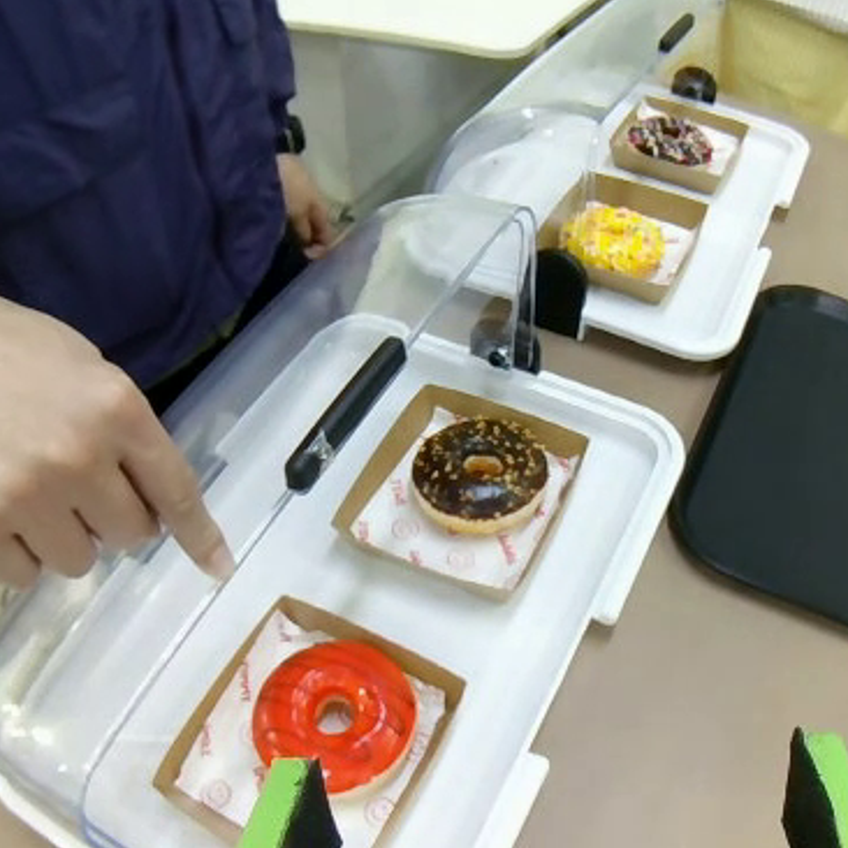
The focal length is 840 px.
is the chocolate donut at pixel (480, 471) thinner than 0.07 metres across
no

Need the closer of the red glazed donut at pixel (346, 675) and the chocolate donut at pixel (480, 471) to the camera.
the red glazed donut

Depth to the black tray at pixel (846, 487), please. (in m)
roughly 0.614 metres

